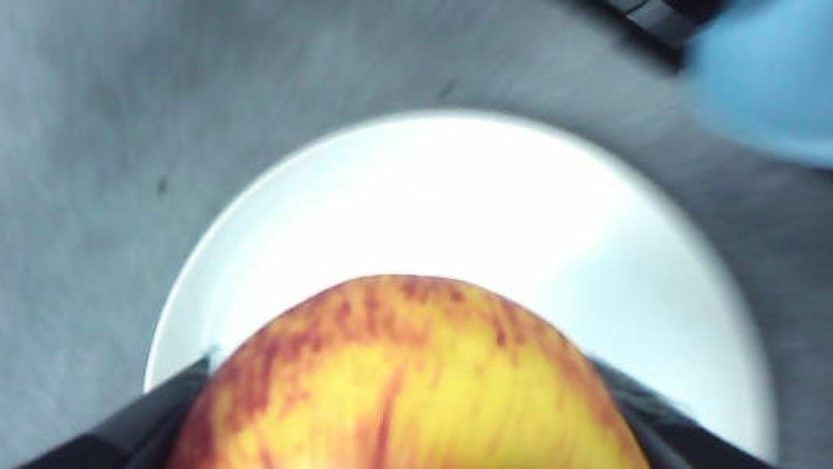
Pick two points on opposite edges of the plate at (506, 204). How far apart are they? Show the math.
True span ≈ 19.0 cm
Opposite edges: (202, 237), (742, 299)
Span in the image = √((742 − 202)² + (299 − 237)²) = 544 px
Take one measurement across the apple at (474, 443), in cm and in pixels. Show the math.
True span ≈ 5.6 cm
Opposite edges: (176, 443), (636, 443)
Span in the image = 636 − 176 = 460 px
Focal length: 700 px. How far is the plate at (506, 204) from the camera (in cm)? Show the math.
Depth = focal length × true span / span in the image = 700 × 19.0 / 544 = 24.4 cm
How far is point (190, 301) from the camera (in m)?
0.249
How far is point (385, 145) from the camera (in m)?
0.247
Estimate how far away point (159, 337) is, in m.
0.245
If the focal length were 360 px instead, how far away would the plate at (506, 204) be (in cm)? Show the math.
Depth = focal length × true span / span in the image = 360 × 19.0 / 544 = 12.6 cm
